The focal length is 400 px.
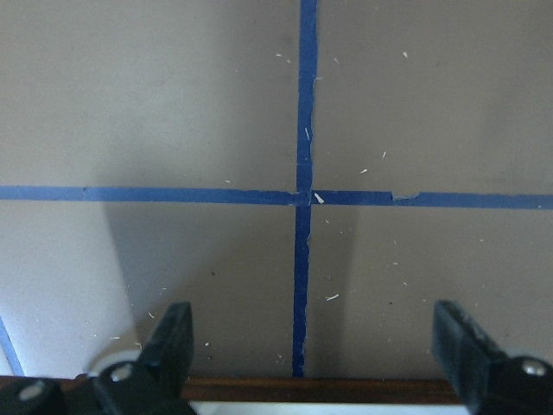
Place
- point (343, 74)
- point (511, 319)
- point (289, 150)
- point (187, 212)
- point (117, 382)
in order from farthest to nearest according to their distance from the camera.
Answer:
point (511, 319)
point (187, 212)
point (289, 150)
point (343, 74)
point (117, 382)

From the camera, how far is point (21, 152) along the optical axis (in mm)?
251

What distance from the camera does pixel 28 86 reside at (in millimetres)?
231

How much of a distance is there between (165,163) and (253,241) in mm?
75

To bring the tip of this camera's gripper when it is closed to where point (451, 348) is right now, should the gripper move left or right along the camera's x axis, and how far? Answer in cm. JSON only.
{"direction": "right", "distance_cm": 4.1}

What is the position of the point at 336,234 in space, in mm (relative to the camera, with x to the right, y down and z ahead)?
(35, 18, 264)

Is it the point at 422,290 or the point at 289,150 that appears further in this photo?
the point at 422,290

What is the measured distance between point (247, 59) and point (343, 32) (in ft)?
0.17

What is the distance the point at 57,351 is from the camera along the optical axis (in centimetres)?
32.8

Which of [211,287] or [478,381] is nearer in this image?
[478,381]

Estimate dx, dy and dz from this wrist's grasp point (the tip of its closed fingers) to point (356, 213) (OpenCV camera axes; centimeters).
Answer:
(3.5, -3.5, 9.7)

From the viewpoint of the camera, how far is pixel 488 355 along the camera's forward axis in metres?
0.11

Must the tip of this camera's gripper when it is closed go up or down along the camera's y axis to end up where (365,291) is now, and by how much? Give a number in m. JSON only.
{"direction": "down", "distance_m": 0.021}

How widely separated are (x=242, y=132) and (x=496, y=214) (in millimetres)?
164

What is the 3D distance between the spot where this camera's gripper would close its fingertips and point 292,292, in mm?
130

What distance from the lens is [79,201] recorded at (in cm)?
26.4

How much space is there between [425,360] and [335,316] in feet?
0.27

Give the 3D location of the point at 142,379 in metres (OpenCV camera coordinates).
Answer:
(-0.034, 0.041, 0.096)

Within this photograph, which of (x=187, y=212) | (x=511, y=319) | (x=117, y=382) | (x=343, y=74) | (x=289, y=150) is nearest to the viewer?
(x=117, y=382)

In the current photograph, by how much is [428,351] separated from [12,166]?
316mm

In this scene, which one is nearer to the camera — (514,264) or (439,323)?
(439,323)

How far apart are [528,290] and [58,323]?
346mm

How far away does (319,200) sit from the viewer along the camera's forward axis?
253 millimetres

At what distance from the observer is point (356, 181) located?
0.806ft

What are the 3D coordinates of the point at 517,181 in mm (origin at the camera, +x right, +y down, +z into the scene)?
(139, -15, 240)

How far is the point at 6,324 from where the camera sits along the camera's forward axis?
1.041ft

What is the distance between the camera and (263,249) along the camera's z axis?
27.2 centimetres
